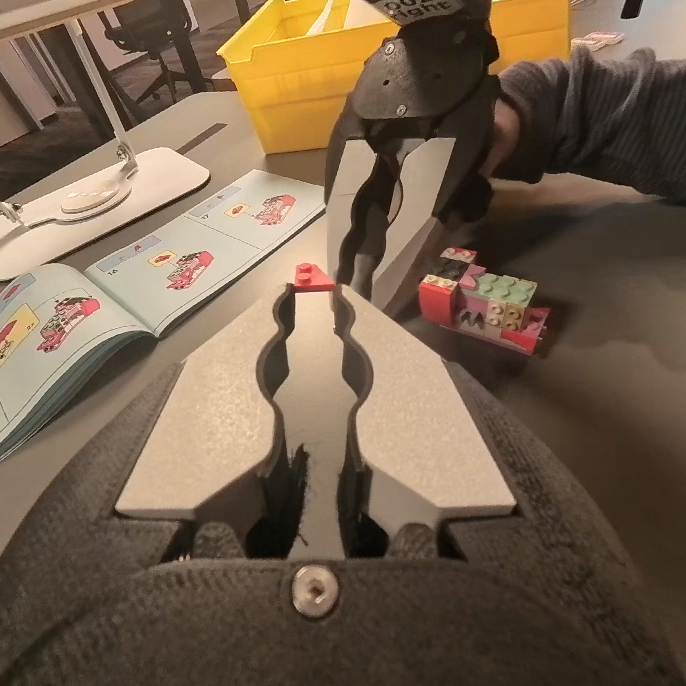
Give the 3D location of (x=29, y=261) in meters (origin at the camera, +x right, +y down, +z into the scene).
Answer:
(-0.286, -0.075, 0.332)

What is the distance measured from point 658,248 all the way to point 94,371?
0.345 meters

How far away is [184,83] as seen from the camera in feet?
10.035

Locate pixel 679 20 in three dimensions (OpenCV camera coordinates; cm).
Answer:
(38.7, -37.6, 45.6)

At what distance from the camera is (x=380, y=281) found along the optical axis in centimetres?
21.0

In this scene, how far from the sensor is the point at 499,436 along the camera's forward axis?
80 millimetres

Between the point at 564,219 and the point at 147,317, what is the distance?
0.964 feet

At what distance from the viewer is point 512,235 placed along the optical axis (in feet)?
0.870

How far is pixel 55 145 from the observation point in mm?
2762

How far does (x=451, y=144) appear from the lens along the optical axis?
19.5 centimetres

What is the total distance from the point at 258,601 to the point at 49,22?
0.452 metres

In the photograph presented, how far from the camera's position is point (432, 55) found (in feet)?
0.659

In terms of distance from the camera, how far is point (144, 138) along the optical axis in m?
0.514

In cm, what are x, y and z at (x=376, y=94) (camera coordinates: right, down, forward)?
(1.9, -14.3, 21.6)

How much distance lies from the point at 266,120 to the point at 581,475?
394 millimetres

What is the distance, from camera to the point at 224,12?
156.50 inches

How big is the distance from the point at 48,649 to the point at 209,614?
0.019 meters

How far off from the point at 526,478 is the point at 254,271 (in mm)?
247
